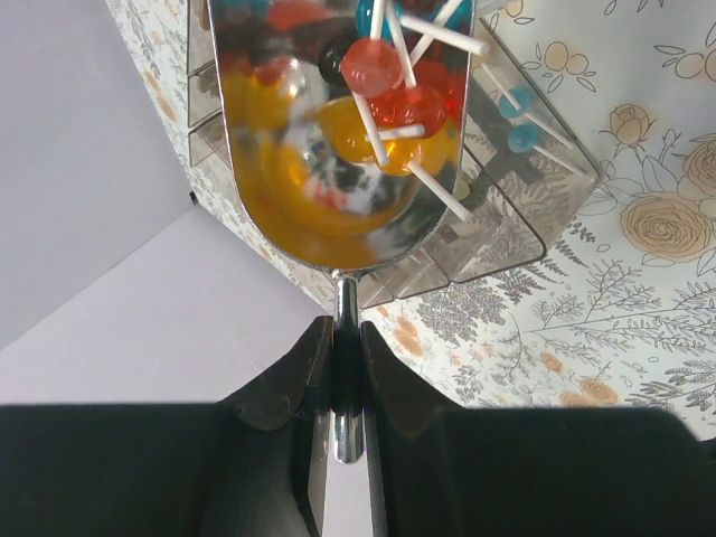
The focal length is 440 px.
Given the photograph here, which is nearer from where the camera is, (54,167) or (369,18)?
(369,18)

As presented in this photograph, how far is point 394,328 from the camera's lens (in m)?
0.549

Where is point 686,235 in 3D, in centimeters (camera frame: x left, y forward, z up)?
(-16.1, 20.7, 1.8)

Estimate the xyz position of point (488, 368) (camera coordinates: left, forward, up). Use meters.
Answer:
(-0.141, 0.445, -0.097)

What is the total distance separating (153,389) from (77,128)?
397 millimetres

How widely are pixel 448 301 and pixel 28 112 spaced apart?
0.550 m

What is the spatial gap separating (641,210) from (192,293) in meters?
0.699

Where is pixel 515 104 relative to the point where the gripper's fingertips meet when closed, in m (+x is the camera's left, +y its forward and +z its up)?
(-0.081, 0.059, 0.098)

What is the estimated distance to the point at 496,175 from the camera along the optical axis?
26.3 cm

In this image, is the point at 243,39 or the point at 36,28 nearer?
the point at 243,39

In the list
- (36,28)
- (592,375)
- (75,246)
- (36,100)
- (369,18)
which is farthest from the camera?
(75,246)

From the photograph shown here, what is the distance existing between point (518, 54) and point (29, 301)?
0.785 m

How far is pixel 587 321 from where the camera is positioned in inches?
11.64

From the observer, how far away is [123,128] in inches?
25.30

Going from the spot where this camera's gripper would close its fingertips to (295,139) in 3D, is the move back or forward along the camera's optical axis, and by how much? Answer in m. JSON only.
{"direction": "back", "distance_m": 0.030}

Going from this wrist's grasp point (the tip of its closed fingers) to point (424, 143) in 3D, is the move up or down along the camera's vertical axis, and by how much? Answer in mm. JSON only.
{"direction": "up", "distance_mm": 51}

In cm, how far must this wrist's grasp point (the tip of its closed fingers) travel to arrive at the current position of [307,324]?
59.8

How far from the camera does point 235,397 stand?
0.081 m

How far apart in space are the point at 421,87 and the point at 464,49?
1.3cm

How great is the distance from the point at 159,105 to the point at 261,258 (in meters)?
0.302

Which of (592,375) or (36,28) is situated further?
(36,28)

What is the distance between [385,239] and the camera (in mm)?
122

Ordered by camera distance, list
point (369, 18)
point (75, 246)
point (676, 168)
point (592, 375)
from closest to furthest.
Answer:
point (369, 18)
point (676, 168)
point (592, 375)
point (75, 246)

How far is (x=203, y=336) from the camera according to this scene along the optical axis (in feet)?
2.395

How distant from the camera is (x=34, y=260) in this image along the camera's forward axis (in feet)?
2.162

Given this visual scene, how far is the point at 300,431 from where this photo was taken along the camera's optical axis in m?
0.064

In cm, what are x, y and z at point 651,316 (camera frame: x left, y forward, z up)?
(-17.7, 25.5, -2.5)
